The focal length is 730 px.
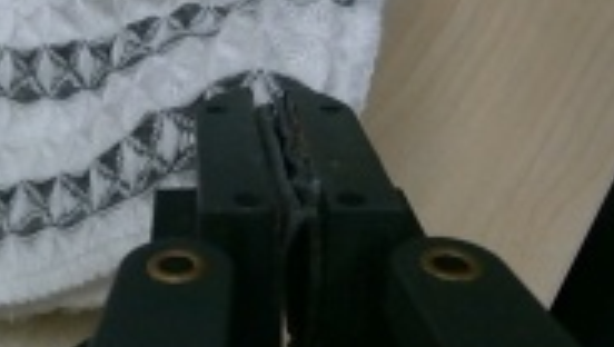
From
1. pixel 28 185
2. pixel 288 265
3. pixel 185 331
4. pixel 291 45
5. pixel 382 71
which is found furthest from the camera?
pixel 382 71

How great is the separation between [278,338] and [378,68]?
114mm

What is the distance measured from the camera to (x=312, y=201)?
8.2 centimetres

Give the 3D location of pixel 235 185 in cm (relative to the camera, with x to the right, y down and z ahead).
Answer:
(-0.8, 0.1, 8.2)

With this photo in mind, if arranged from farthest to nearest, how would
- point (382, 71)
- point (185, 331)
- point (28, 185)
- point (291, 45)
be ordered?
point (382, 71), point (28, 185), point (291, 45), point (185, 331)

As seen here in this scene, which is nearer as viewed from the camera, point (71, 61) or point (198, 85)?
point (198, 85)

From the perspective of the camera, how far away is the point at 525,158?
176 mm

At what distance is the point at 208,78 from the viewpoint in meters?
0.142

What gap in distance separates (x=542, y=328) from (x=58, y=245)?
113mm

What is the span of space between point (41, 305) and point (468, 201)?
0.096 metres

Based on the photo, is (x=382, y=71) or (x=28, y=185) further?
(x=382, y=71)

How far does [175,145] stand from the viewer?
5.64 inches

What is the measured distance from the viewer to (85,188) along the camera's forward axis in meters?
0.156

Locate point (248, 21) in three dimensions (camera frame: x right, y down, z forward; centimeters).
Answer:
(-1.2, -3.0, 14.0)

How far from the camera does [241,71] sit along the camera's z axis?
0.136 metres

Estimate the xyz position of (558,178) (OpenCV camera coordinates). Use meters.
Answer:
(0.056, 0.001, 0.174)

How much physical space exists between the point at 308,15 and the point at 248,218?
65 mm

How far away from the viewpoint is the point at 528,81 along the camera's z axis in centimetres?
18.5

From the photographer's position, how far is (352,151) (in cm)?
8.8

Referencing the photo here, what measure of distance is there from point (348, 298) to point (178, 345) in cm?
2.5

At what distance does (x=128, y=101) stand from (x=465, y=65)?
0.084 m

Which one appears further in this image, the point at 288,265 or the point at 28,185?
the point at 28,185

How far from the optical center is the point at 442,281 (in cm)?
6.9
